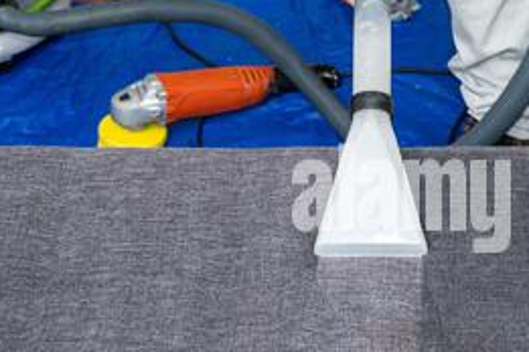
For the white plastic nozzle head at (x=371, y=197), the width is 9 cm.
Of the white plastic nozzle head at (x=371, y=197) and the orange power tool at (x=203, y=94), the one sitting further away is the orange power tool.
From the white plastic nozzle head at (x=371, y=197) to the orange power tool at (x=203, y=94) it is 65 cm.
